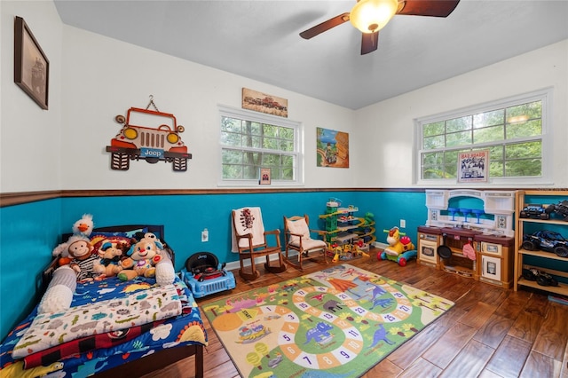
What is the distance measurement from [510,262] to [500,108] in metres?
1.92

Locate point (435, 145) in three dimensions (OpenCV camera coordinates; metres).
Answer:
(2.40, -0.68, 3.58)

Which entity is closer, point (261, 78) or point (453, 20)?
point (453, 20)

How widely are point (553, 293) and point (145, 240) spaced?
406cm

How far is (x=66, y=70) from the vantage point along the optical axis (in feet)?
7.20

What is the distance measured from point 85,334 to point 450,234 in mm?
3707

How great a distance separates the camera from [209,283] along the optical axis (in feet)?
7.60

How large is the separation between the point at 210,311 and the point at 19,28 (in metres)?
2.35

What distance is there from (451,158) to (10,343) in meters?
4.62

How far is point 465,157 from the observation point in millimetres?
3188

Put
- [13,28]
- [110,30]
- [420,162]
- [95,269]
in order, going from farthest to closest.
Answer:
[420,162], [110,30], [95,269], [13,28]

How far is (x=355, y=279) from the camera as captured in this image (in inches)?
108

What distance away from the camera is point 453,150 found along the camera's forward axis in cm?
337

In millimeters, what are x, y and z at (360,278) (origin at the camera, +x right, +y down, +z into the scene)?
(949, 1103, 2791)

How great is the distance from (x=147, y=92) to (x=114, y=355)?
251 centimetres

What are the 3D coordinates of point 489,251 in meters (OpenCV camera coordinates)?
(2.40, 0.73, 2.64)

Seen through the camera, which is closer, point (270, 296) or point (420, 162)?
point (270, 296)

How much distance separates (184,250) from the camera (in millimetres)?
2770

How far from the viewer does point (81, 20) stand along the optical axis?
6.98 feet

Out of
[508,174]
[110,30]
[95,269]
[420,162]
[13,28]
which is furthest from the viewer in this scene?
[420,162]

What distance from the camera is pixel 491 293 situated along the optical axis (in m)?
2.41

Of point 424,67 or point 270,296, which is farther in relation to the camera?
point 424,67

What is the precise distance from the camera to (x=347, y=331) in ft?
5.83
